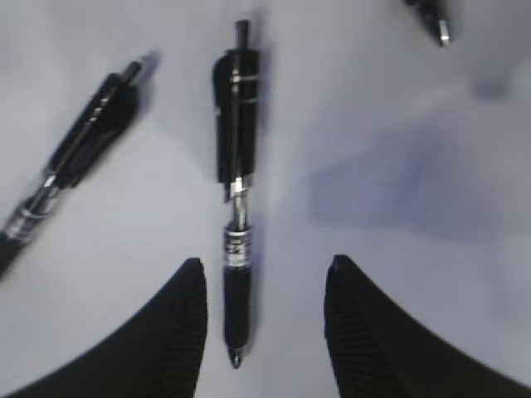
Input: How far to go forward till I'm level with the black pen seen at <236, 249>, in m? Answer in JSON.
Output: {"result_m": 0.035}
